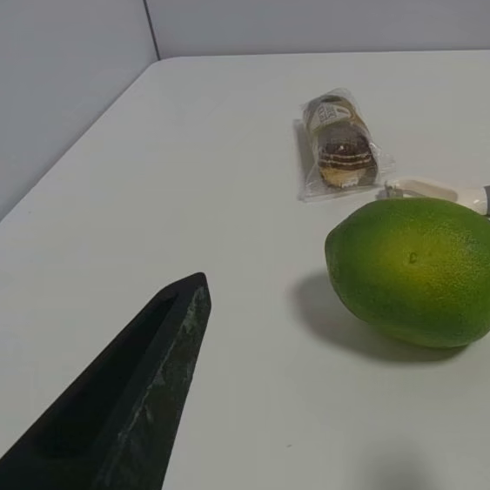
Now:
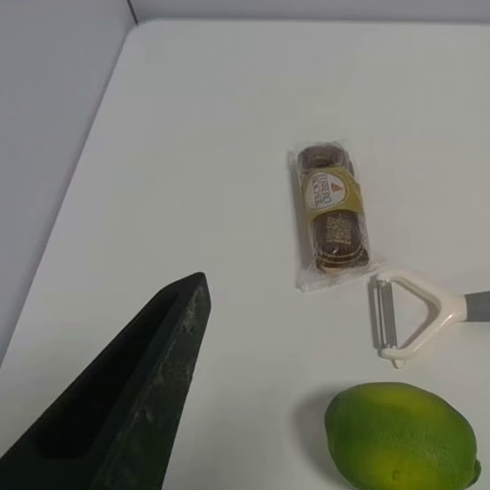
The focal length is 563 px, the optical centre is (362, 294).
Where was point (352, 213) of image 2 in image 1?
[359, 127]
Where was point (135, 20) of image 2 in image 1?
[158, 57]
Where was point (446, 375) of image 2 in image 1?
hidden
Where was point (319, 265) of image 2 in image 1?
[324, 173]
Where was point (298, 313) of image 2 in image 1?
[300, 218]
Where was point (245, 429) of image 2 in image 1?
[231, 305]
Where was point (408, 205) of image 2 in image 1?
[417, 147]
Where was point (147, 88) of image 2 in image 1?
[163, 90]
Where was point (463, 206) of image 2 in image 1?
[474, 146]
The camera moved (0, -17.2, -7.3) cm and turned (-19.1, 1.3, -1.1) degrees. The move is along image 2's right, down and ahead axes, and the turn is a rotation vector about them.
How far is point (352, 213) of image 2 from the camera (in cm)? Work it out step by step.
Match in image 1: (359, 127)
Lens distortion: small
Without the rotation = (359, 127) rotated by (19.1, -1.3, 1.1) degrees = (350, -110)
Shift in y = -110 − 213 = -323 px
Pixels from centre = -110 − 294 = -404 px
Depth = (focal length × move down − pixels from centre × move ahead) / shift = (563 × (-17.2) − (-404) × (-7.3)) / (-323) = (-9683.6 − 2949.2) / (-323) = -12632.8 / (-323) = 39.1 cm
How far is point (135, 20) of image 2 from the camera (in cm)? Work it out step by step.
Match in image 1: (158, 57)
Lens distortion: small
Without the rotation = (158, 57) rotated by (19.1, -1.3, 1.1) degrees = (100, -222)
Shift in y = -222 − 20 = -242 px
Pixels from centre = -222 − 294 = -516 px
Depth = (focal length × move down − pixels from centre × move ahead) / shift = (563 × (-17.2) − (-516) × (-7.3)) / (-242) = (-9683.6 − 3766.8) / (-242) = -13450.4 / (-242) = 55.6 cm
